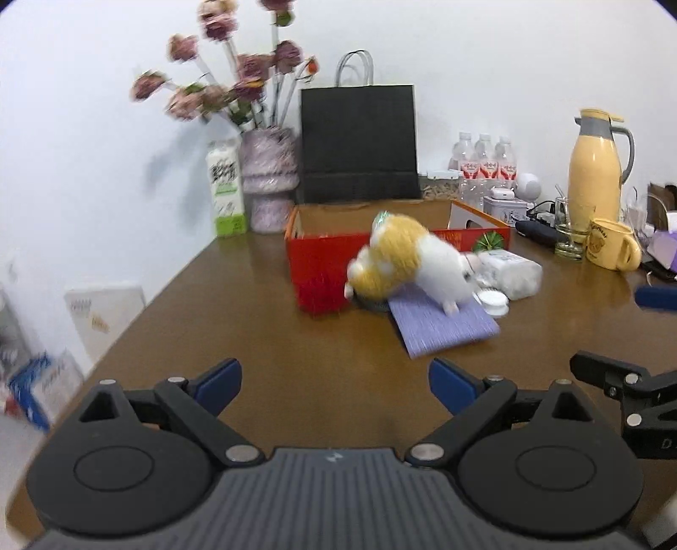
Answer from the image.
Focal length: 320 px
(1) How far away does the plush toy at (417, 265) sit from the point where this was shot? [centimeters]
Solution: 29.6
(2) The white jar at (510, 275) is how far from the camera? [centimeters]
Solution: 35.5
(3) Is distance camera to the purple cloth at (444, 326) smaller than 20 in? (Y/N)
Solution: Y.
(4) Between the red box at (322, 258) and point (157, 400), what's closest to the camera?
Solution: point (157, 400)
